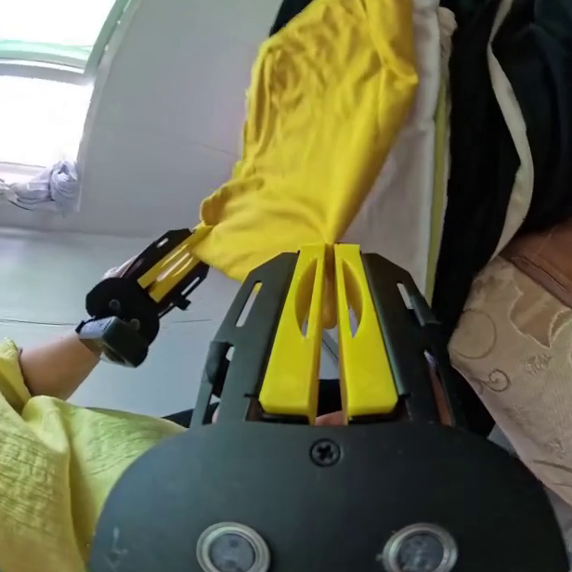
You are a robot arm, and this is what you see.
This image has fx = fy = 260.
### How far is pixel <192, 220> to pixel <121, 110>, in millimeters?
611 mm

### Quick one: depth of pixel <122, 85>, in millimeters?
733 mm

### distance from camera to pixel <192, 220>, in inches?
49.1 in

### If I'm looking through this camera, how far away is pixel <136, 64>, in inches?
27.7 in

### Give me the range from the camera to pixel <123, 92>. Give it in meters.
0.750 m

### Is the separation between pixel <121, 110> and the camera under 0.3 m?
no

